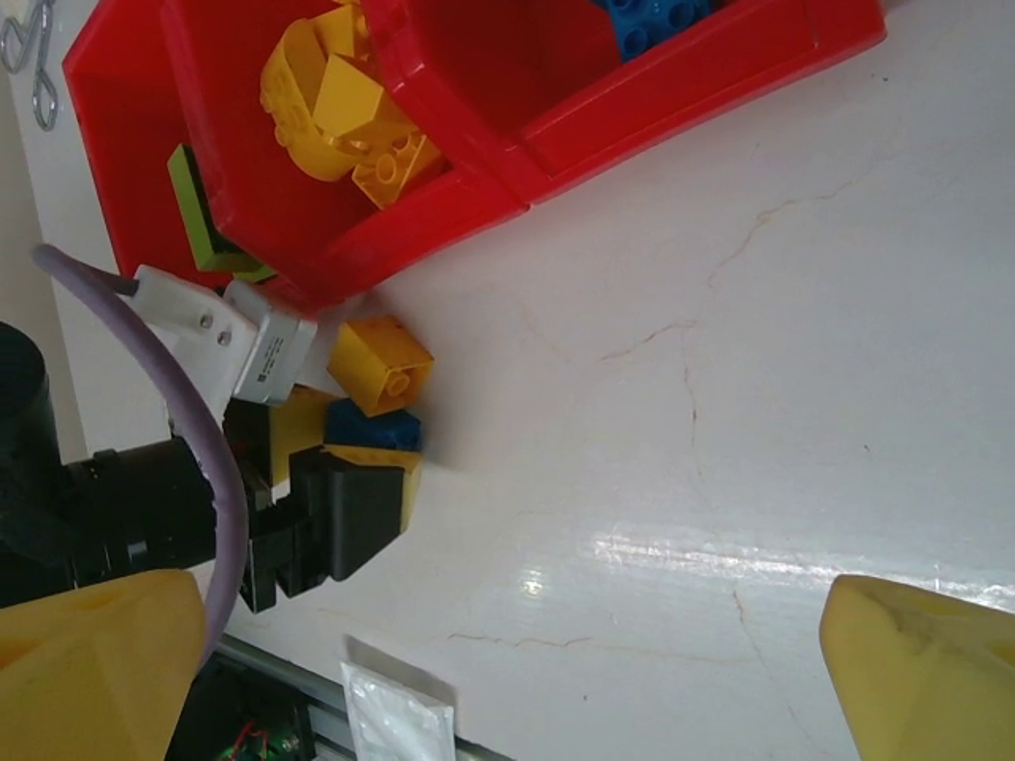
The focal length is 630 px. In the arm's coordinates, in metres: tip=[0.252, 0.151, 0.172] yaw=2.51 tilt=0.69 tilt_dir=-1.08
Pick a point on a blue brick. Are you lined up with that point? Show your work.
Blue brick: at (351, 428)
Where the gripper would land if it went straight down: (782, 408)
Error right in the picture ≈ -0.195 m
Error up in the picture ≈ -0.033 m
Picture right, in the arm's axes = (cos(yaw), sin(yaw)) = (cos(2.51), sin(2.51)) = (-0.807, 0.590)
Picture up, in the arm's axes = (-sin(yaw), cos(yaw)) = (-0.590, -0.807)
Move = error right × picture right + error up × picture up = -0.195 × (-0.807, 0.590) + (-0.033) × (-0.590, -0.807) = (0.177, -0.088) m
Target = tip + move = (0.252, 0.151) + (0.177, -0.088) = (0.429, 0.063) m
Length of the move = √(0.177² + (-0.088)²) = 0.198 m
Lined up (within 0.02 m)? 0.198 ≥ 0.02, so no
